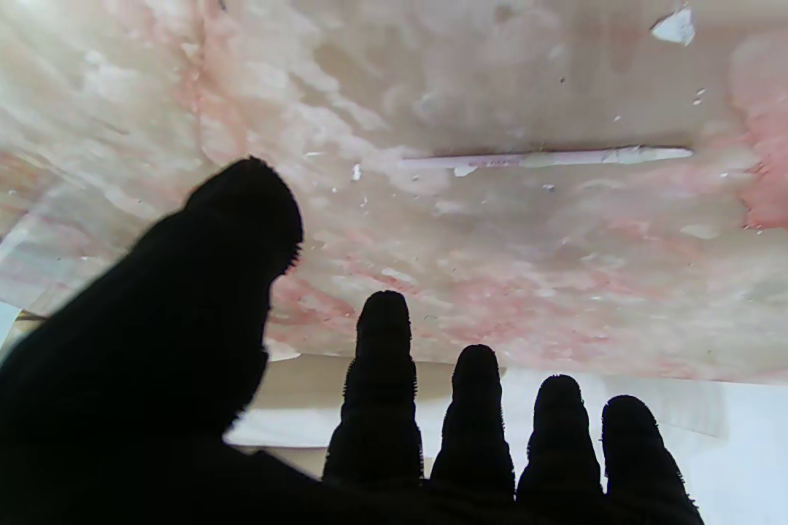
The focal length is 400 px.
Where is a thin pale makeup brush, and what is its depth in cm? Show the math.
Position in the image: (546, 158)
Edges: (415, 168), (692, 153)
Size in the image = √((692 − 415)² + (168 − 153)²) = 277 px
Real size ≈ 14.2 cm
Depth = focal length × real size ÷ size in the image = 400 × 14.2 ÷ 277 = 20.5 cm
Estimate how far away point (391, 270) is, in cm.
35.7
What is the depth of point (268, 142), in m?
0.234
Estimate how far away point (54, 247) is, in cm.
45.4
